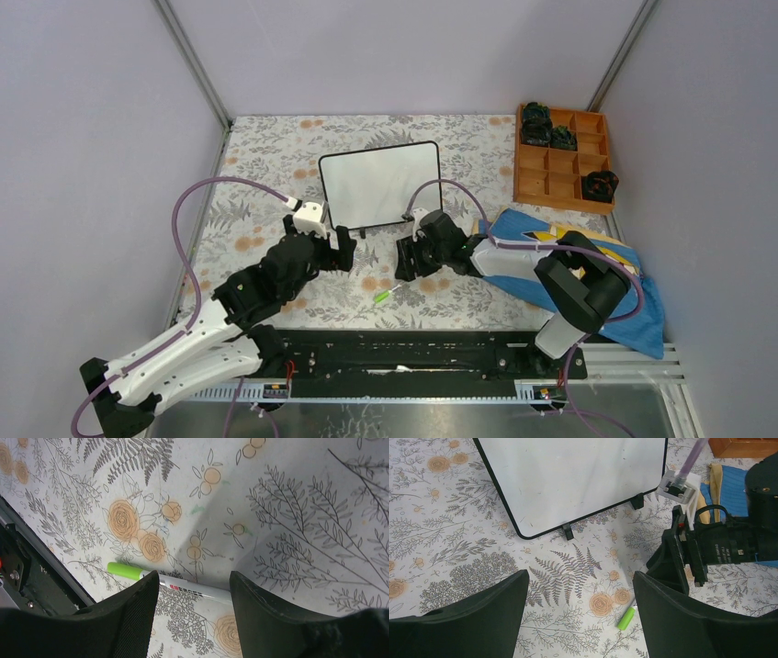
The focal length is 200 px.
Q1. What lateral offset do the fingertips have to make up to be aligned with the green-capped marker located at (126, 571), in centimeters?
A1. The left/right displacement of the green-capped marker located at (126, 571) relative to the tool tip is 6.6 centimeters to the left.

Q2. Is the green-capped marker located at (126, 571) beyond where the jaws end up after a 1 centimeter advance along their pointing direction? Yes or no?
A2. Yes.

